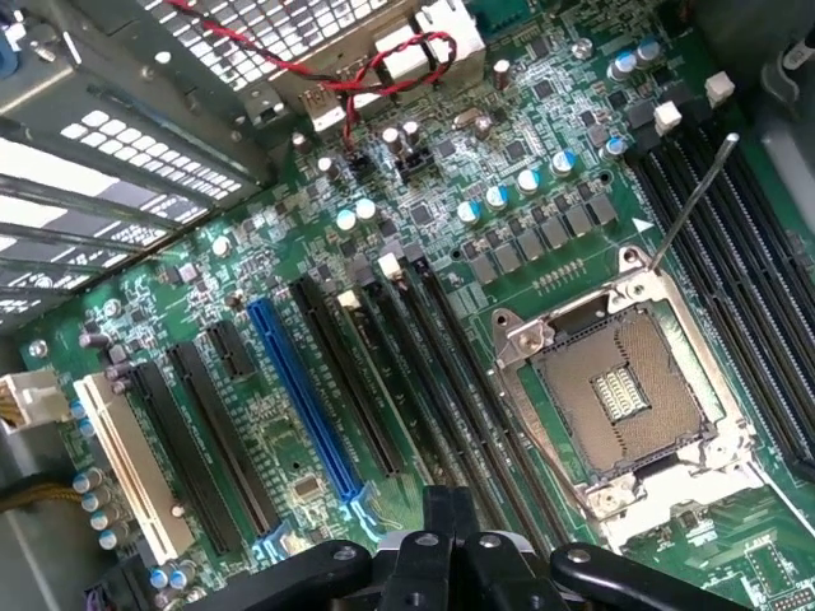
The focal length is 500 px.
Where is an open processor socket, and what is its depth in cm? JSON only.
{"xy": [619, 393], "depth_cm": 20.1}
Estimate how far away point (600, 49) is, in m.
0.200
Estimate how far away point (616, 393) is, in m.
0.201
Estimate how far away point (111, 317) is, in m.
0.225
